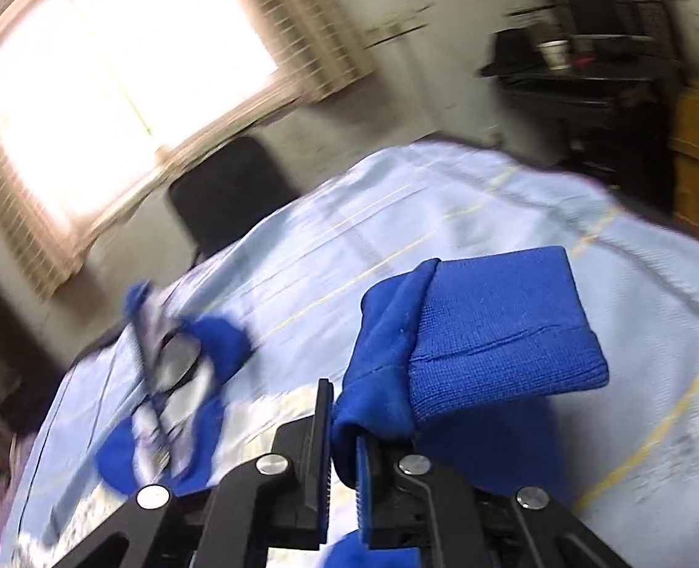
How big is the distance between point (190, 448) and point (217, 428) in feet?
0.111

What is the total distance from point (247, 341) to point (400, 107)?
1.212m

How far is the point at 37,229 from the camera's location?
1.082m

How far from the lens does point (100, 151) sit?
1233 millimetres

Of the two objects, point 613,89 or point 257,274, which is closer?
point 257,274

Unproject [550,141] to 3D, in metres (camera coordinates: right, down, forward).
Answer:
(0.897, -0.640, 1.434)

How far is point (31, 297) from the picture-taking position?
133.8 centimetres

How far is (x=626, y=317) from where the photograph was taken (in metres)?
0.198

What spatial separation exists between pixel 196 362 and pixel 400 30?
1.363m

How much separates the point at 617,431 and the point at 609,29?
4.538 feet

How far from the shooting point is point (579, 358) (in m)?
0.090

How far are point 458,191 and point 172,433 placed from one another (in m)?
0.403

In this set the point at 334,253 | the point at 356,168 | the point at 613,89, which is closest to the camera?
the point at 334,253

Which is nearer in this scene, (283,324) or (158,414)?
(158,414)

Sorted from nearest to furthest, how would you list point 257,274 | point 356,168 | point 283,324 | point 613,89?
point 283,324 < point 257,274 < point 356,168 < point 613,89

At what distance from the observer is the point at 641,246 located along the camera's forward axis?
0.224 metres

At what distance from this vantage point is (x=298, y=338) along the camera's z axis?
366 millimetres

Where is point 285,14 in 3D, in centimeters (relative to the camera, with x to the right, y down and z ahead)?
(-19.7, -85.5, 96.6)

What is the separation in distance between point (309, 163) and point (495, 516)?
1.416 metres

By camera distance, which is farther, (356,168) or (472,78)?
(472,78)

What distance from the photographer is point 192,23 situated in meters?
1.079

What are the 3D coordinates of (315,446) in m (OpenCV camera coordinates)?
(-0.008, 0.038, 0.084)

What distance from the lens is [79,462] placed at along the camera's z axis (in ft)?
1.238
